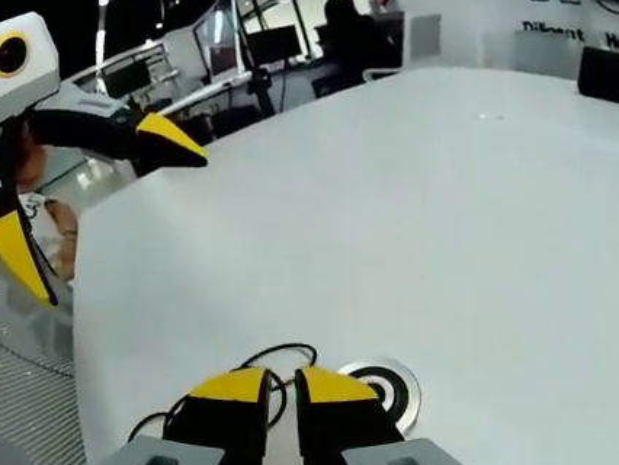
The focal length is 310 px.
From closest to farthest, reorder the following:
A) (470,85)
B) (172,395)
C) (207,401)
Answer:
(207,401)
(172,395)
(470,85)

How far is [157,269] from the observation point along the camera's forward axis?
255 millimetres

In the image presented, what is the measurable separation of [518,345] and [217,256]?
9.04 inches

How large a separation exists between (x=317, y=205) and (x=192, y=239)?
0.127 m

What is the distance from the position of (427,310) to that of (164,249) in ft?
0.802

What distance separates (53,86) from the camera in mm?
136

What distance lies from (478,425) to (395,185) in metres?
0.229

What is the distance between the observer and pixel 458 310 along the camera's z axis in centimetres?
15.7

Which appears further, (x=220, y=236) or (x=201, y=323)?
(x=220, y=236)

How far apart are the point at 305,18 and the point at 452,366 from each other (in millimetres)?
4245

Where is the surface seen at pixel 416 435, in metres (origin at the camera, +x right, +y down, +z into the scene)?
(0.048, 0.088, 0.106)

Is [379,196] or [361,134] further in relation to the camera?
[361,134]

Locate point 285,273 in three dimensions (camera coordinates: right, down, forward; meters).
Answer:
(-0.017, 0.030, 0.217)

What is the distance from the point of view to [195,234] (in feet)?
0.965

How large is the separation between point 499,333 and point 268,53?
104.42 inches

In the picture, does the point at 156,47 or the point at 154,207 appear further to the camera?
the point at 156,47

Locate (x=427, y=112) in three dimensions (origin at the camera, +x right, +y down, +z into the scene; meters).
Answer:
(0.209, -0.203, 0.476)

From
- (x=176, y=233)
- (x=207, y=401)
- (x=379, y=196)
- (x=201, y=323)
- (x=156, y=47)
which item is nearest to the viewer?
(x=207, y=401)

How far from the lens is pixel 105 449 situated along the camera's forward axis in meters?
0.111

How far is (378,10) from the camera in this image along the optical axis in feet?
6.537

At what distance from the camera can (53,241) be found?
26.35 inches

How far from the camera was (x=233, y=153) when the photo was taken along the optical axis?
1.673 feet

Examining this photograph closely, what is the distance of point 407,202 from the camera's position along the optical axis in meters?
0.259
